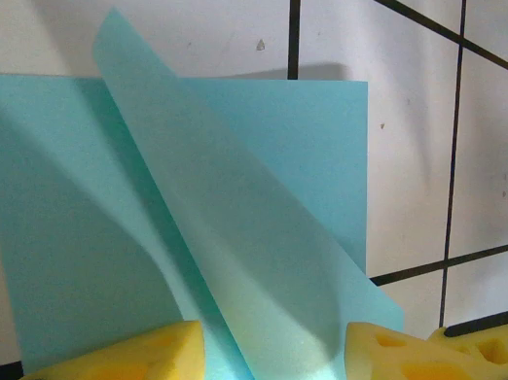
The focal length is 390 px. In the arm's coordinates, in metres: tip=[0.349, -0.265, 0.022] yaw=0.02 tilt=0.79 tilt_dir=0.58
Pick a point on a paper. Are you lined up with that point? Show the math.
Paper: pixel (286, 288)
Going straight down, the gripper lands at: (256, 332)
Gap right in the picture ≈ 0.008 m
Gap up in the picture ≈ 0.011 m
Picture right, in the arm's axes = (cos(yaw), sin(yaw)) = (cos(0.02), sin(0.02)) = (1.000, 0.020)
Picture up, in the arm's axes = (-sin(yaw), cos(yaw)) = (-0.020, 1.000)
Move = gap right · picture right + gap up · picture up = 0.008 · (1.000, 0.020) + 0.011 · (-0.020, 1.000) = (0.008, 0.011) m
Target = tip + move = (0.349, -0.265) + (0.008, 0.011) = (0.357, -0.254) m
Distance to move = √(0.008² + 0.011²) = 0.014 m
Lined up (within 0.02 m)? 0.014 < 0.02, so yes
